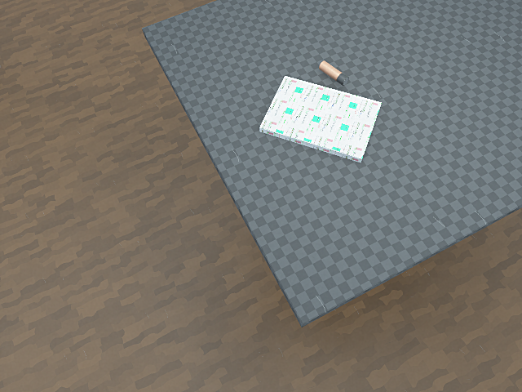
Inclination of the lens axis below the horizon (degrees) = 63
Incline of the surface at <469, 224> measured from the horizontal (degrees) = 0
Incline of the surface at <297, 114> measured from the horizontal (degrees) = 0
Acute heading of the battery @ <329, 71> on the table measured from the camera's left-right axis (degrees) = 46
